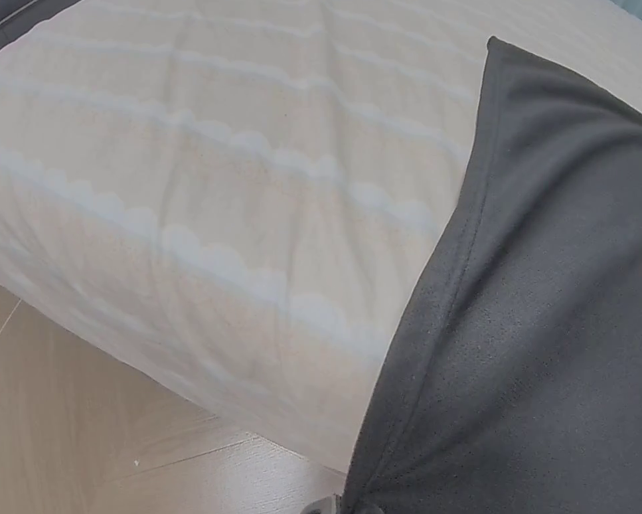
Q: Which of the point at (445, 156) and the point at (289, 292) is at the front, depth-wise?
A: point at (289, 292)
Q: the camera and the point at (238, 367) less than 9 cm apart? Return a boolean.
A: False
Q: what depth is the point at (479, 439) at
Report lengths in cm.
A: 13.0
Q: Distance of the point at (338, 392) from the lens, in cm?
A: 16.1
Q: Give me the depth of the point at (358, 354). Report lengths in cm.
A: 15.5
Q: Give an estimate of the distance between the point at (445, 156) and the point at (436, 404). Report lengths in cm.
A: 15.9
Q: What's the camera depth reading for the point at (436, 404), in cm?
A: 13.2
